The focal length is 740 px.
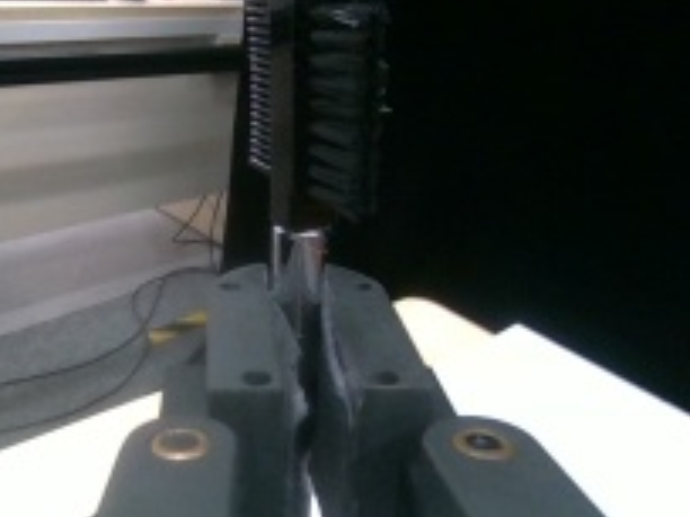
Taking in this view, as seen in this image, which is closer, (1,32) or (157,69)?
(157,69)

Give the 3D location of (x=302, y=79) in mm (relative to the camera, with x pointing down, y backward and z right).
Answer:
(-22, -92, -6)

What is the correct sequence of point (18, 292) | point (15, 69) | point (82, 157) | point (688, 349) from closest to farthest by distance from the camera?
point (15, 69)
point (688, 349)
point (82, 157)
point (18, 292)

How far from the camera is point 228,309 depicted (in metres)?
0.094

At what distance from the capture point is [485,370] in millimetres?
592

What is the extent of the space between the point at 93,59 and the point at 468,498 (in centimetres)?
110.3

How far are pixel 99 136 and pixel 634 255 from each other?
3.568ft

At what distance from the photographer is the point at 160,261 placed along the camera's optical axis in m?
2.088

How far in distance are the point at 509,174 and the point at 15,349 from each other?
3.702 ft

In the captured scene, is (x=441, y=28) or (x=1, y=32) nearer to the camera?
(x=1, y=32)

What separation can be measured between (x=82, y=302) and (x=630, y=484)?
1.592 meters

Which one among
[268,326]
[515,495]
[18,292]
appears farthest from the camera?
[18,292]

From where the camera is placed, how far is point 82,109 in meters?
1.525

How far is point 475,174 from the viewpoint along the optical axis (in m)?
1.424

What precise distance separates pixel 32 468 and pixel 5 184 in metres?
1.179

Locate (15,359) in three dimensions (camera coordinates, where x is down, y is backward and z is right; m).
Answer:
(0.231, -1.566, -0.748)

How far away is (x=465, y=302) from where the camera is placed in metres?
1.495

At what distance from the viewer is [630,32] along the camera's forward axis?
3.900 feet

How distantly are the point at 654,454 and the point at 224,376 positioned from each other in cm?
52.1

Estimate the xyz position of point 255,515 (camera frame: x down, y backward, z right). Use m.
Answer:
(0.028, -0.079, -0.010)

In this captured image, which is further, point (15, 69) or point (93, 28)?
point (93, 28)

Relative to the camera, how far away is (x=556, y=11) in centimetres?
125.9

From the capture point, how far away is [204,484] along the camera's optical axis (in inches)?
2.47
